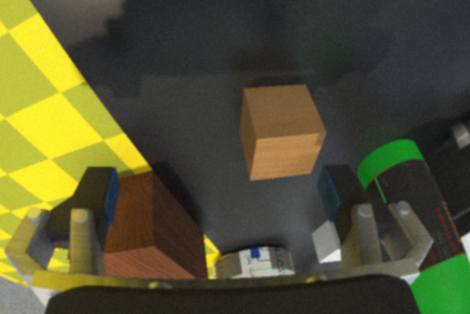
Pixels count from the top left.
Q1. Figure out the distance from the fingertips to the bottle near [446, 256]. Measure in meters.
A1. Approximately 0.128 meters.

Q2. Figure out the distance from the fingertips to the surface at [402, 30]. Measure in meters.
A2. Approximately 0.099 meters.

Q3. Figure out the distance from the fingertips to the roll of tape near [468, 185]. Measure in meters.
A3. Approximately 0.183 meters.

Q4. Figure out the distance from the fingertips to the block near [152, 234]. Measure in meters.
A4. Approximately 0.058 meters.

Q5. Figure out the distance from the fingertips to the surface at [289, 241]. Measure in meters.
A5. Approximately 0.197 meters.

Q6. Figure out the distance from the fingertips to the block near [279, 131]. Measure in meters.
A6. Approximately 0.029 meters.

